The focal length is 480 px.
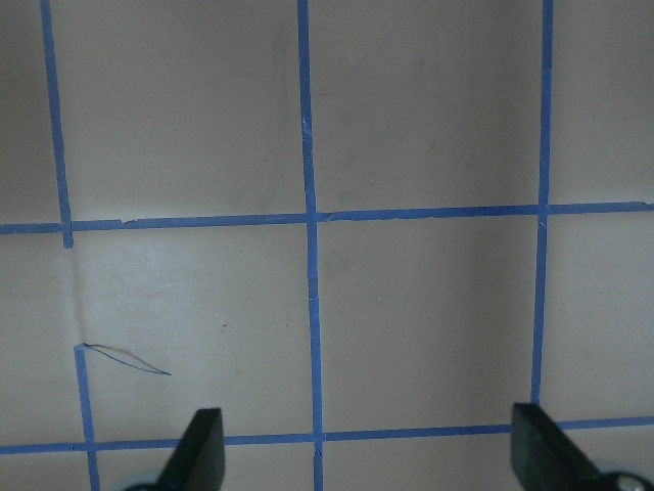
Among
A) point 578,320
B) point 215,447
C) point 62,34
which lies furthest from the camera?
point 578,320

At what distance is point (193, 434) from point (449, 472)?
0.482 m

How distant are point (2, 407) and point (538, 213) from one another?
1.975 feet

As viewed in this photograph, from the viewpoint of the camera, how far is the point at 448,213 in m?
0.487

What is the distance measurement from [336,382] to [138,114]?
0.340 metres

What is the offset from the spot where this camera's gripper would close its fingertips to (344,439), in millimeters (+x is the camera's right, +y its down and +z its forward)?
(5, 155, 361)

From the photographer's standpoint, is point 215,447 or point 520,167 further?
point 520,167

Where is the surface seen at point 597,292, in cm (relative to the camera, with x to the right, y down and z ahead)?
(28.5, 4.9, 50.4)

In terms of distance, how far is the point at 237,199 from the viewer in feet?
1.572

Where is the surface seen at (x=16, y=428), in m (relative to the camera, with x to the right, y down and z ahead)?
(-0.337, 0.197, 0.509)

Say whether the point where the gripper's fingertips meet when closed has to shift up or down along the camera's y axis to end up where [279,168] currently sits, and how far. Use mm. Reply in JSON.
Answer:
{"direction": "up", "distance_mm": 135}

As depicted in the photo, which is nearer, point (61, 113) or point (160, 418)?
point (61, 113)

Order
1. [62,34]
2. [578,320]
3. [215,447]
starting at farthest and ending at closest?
[578,320] → [62,34] → [215,447]

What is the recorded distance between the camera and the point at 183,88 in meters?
0.461

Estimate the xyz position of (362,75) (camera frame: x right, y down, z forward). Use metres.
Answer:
(0.032, -0.166, 0.464)

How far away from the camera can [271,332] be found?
501 mm

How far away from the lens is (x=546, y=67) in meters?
0.468

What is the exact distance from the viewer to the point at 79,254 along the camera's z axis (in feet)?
1.585

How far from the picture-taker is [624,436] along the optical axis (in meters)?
0.530

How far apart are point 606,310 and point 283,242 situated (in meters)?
0.352

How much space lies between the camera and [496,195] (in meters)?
0.486

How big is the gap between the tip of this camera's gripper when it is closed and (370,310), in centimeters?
34.2

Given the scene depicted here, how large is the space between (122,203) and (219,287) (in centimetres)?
12.8

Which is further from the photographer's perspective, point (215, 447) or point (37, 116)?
point (37, 116)

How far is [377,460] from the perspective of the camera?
52.6cm

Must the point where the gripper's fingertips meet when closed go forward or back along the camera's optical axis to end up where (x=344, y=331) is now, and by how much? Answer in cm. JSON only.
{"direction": "forward", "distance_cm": 34.3}

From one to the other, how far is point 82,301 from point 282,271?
20.9cm
